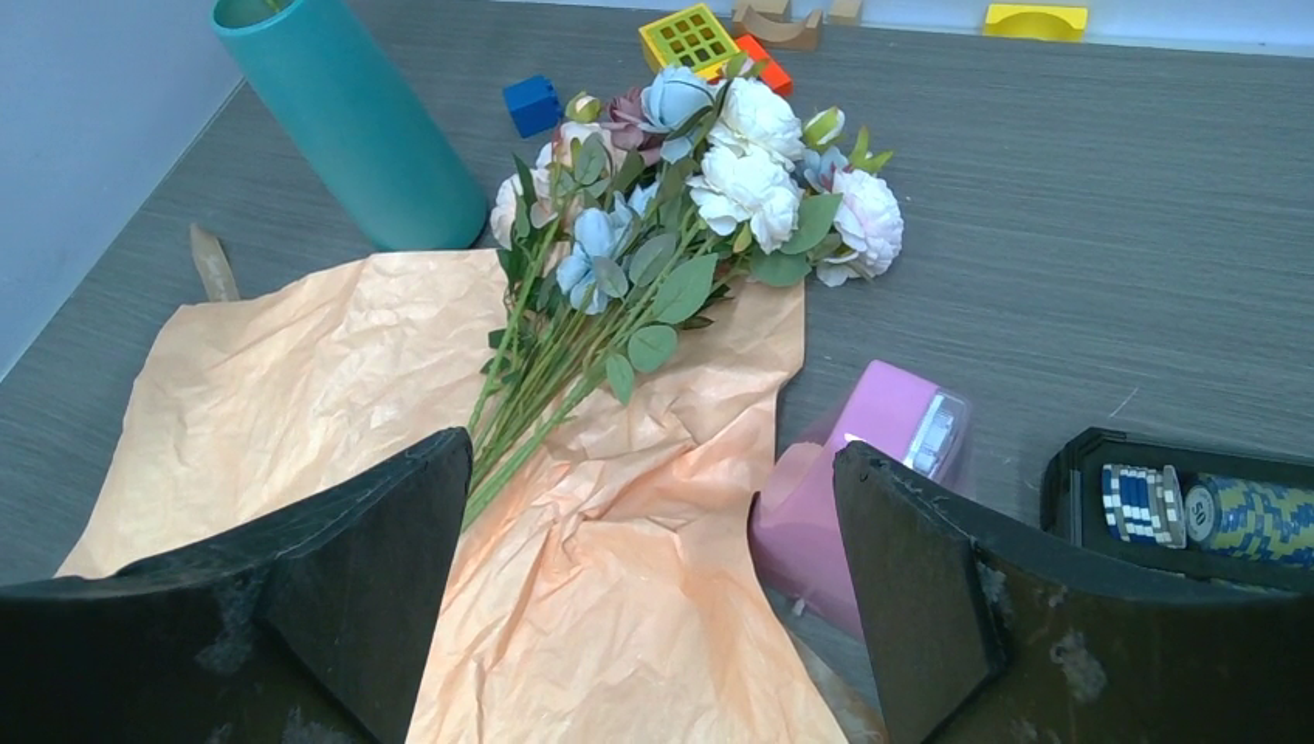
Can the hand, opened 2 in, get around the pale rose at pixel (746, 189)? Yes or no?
No.
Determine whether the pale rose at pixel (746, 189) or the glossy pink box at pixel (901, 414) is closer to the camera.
It looks like the glossy pink box is nearer.
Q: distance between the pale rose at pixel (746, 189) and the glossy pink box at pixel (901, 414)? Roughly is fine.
Roughly 22 cm.
